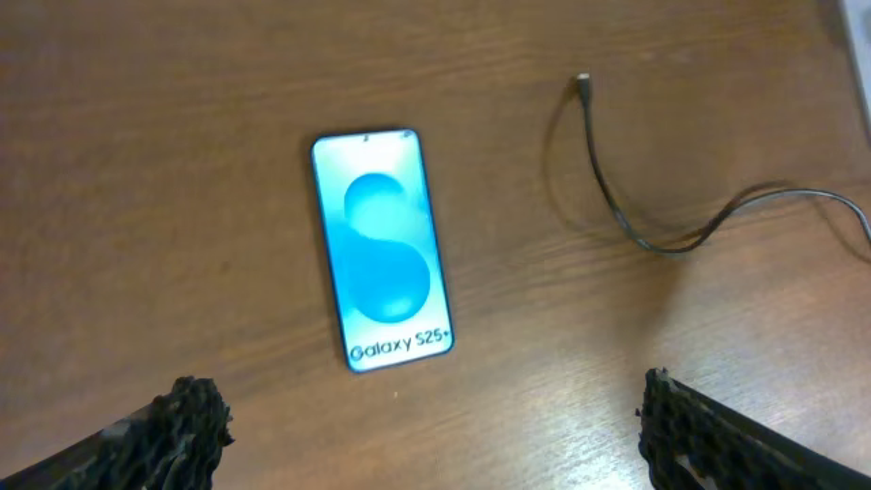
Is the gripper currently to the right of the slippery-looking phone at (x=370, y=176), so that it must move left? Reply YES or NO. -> YES
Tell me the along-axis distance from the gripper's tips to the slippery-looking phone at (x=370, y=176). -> Close to 222 millimeters.
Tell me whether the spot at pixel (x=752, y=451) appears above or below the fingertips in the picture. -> The spot at pixel (x=752, y=451) appears below the fingertips in the picture.
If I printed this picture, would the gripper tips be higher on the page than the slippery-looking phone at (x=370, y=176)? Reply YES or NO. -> NO.
